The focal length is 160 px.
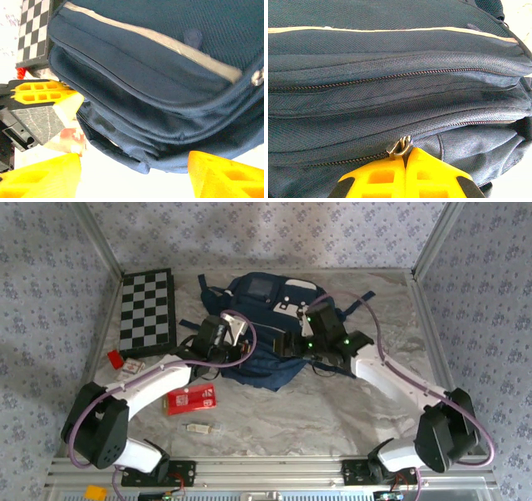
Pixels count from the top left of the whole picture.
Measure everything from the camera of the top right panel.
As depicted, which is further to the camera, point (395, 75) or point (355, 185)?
point (395, 75)

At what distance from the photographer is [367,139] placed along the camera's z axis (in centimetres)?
8.5

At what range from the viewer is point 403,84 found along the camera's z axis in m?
0.097

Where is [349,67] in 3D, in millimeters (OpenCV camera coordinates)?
(-26, -16, 85)

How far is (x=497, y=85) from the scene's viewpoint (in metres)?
0.120

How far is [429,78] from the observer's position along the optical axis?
0.336 ft

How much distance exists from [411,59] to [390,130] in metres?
0.042

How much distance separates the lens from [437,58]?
0.096m

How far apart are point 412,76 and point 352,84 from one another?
0.118 ft

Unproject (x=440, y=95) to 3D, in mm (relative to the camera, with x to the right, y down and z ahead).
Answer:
(27, -3, 106)

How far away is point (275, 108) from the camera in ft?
0.266

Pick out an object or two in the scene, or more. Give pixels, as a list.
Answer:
- zipper track (482,122)

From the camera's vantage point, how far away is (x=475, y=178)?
12.3cm

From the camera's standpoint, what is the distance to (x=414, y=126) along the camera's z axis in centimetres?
9.2

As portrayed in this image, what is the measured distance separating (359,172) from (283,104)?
0.174 ft

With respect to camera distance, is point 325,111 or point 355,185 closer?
point 355,185

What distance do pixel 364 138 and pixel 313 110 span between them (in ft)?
0.100
